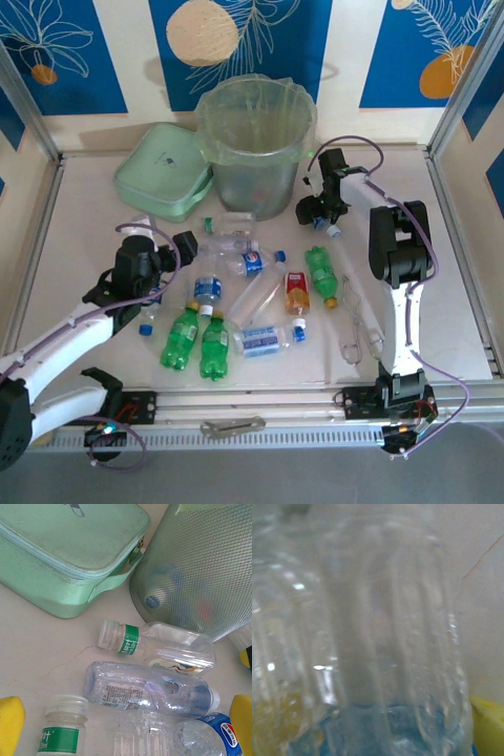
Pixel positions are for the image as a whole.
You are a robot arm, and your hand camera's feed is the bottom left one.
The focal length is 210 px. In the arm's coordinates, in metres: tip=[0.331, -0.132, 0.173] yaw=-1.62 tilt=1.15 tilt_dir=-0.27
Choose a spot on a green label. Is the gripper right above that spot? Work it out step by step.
Green label: at (129, 639)
Where the gripper would land: (69, 742)
Offset right in the picture ≈ 0.061 m
Offset up in the picture ≈ 0.123 m
Picture right, in the arm's axes = (cos(yaw), sin(yaw)) = (cos(-1.62), sin(-1.62)) = (-0.049, -0.999)
Picture up, in the arm's axes = (-sin(yaw), cos(yaw)) = (0.999, -0.049)
Move = offset right · picture right + offset up · picture up = 0.061 · (-0.049, -0.999) + 0.123 · (0.999, -0.049) = (0.120, -0.067) m
Target = tip + move = (0.331, -0.132) + (0.120, -0.067) = (0.451, -0.199) m
Distance to move = √(0.120² + (-0.067)²) = 0.137 m
Lined up (within 0.02 m)? 0.137 ≥ 0.02, so no
